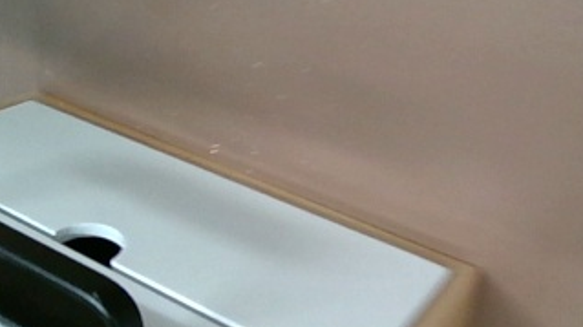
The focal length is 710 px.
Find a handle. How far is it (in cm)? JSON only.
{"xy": [24, 282], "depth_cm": 29.1}
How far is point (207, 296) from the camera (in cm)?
31.8
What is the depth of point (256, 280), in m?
0.335
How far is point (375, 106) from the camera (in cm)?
36.4
